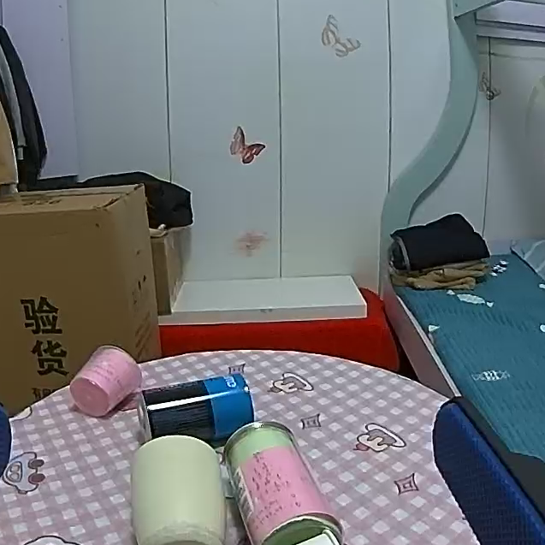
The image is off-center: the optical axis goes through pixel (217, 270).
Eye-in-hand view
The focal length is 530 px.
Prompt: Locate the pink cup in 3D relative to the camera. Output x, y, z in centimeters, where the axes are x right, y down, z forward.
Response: (-12.3, 14.0, 59.4)

